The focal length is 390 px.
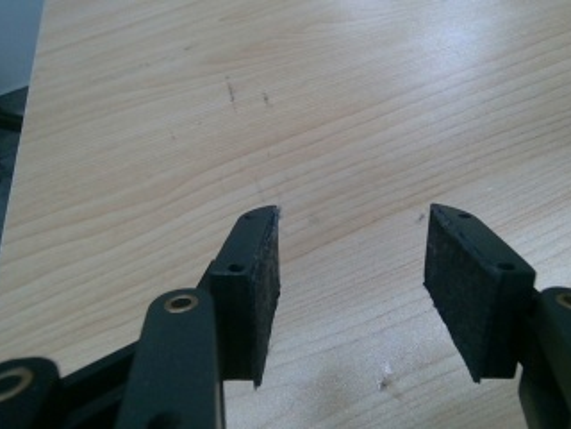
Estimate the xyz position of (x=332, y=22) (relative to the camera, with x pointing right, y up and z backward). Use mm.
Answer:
(36, 143, -286)

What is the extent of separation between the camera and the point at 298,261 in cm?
18.0

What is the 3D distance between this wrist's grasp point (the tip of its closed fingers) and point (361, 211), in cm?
7.8

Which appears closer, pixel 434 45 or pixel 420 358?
pixel 420 358

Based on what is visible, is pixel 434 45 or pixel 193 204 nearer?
pixel 193 204

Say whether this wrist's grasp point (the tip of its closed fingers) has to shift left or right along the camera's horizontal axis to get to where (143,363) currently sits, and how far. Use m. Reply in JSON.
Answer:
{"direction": "left", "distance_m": 0.039}

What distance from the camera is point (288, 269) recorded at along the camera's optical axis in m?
0.18

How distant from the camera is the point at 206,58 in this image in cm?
29.4

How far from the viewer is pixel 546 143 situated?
18.5cm

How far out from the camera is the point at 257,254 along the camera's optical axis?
3.35 inches

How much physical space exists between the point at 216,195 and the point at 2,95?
4.895 feet

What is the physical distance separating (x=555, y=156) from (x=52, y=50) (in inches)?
15.45

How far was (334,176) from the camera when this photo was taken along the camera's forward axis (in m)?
0.20

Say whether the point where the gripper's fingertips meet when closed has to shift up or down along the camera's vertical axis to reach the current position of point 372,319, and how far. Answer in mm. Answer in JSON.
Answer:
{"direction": "down", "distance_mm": 35}

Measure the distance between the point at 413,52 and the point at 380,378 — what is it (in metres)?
0.20

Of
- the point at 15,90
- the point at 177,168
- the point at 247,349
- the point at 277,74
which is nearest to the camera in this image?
the point at 247,349

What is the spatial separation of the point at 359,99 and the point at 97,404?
0.690 feet

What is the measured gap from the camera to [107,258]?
0.675 feet

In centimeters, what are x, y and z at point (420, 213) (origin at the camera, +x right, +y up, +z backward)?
(6.4, 0.0, -17.9)

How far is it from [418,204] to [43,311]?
188 mm

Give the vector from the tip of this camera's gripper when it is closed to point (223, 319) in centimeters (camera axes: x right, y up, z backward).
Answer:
(-3.0, -1.3, 3.5)

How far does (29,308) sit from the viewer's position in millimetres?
199

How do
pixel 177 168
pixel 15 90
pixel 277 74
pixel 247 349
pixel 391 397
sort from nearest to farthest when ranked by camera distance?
pixel 247 349 → pixel 391 397 → pixel 177 168 → pixel 277 74 → pixel 15 90

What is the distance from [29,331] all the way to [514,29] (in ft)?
1.07

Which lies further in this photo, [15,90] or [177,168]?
[15,90]

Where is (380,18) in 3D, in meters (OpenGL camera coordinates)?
(0.070, 0.142, -0.277)

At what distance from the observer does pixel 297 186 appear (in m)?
0.20
